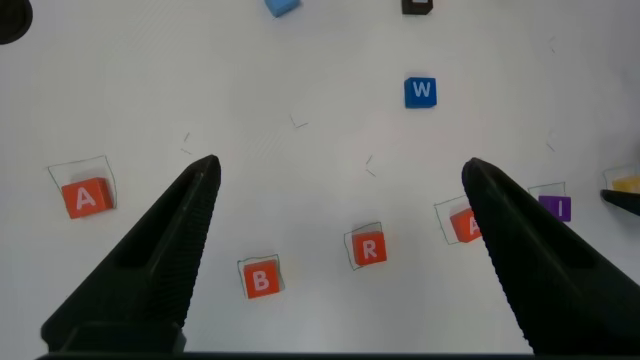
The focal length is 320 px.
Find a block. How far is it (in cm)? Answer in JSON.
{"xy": [85, 194], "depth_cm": 27.6}
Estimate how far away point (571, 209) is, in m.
0.384
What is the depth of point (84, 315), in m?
0.065
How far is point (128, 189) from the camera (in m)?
0.297
